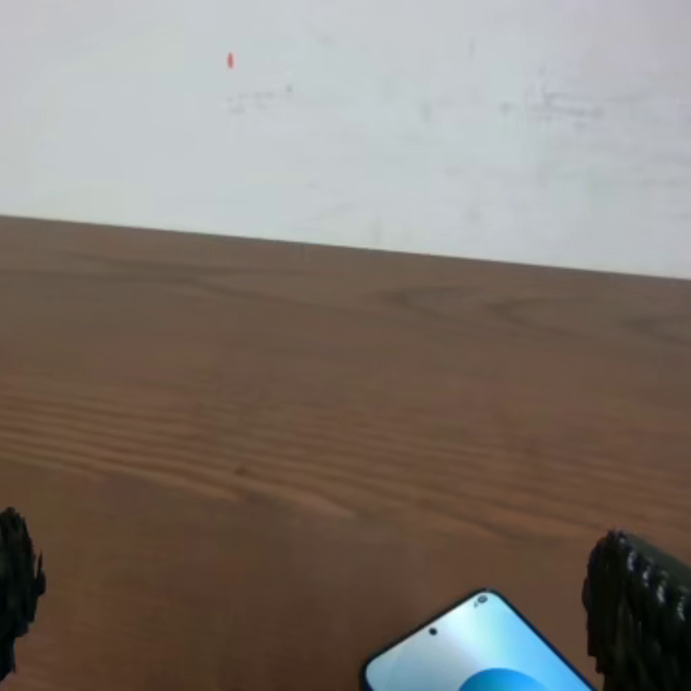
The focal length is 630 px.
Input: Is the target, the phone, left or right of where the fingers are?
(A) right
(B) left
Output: (A) right
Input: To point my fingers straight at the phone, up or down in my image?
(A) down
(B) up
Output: (A) down
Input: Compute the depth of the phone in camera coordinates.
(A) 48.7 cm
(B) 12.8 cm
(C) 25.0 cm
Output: (C) 25.0 cm
